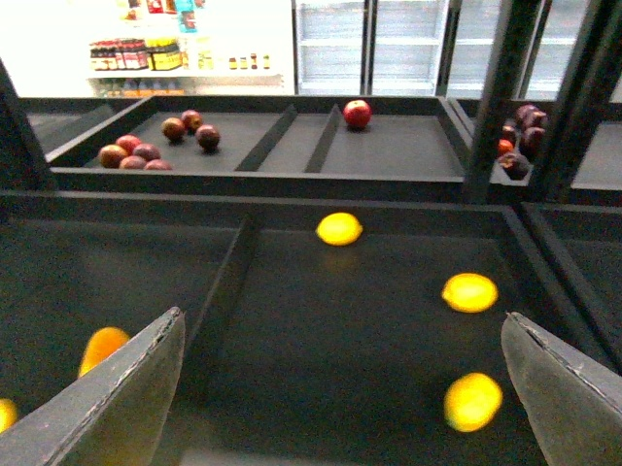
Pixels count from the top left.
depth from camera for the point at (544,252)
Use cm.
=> 71.9
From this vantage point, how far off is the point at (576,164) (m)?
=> 0.801
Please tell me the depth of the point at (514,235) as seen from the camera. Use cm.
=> 76.8
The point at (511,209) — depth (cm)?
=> 84.7
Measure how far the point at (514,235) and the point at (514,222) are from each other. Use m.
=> 0.047
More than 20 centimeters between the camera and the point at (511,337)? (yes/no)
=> No.
